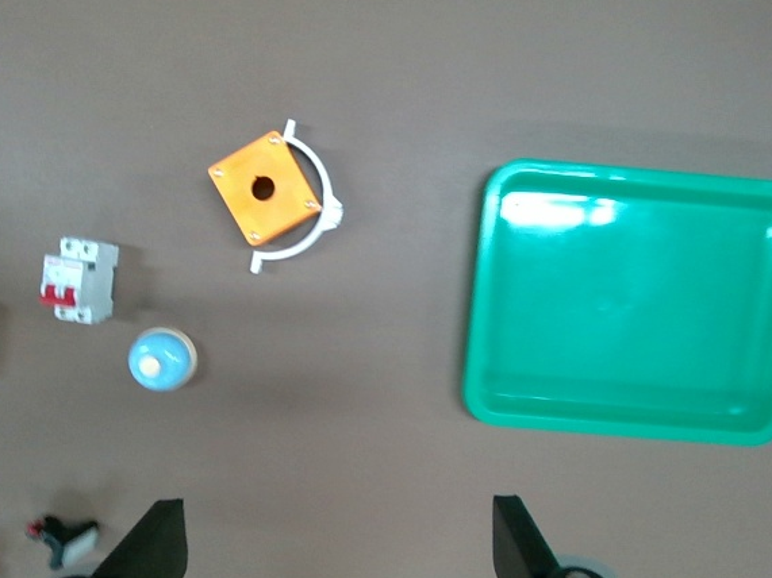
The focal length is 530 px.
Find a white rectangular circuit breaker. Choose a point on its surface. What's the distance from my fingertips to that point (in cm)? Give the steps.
Where the fingertips would meet: at (339, 507), depth: about 16.4 cm
White rectangular circuit breaker: at (77, 277), depth: about 47.2 cm
Ahead = object depth - fingertip depth = 47.2 - 16.4 = 30.8 cm
Right of the fingertips: about -25.8 cm
Down from the fingertips: about -9.5 cm
Total distance = sqrt(ahead^2 + right^2 + down^2) = sqrt(30.8^2 + (-25.8)^2 + (-9.5)^2) = 41.3 cm
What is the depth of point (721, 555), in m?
0.568
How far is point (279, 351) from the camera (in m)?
0.544
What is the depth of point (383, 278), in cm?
53.2
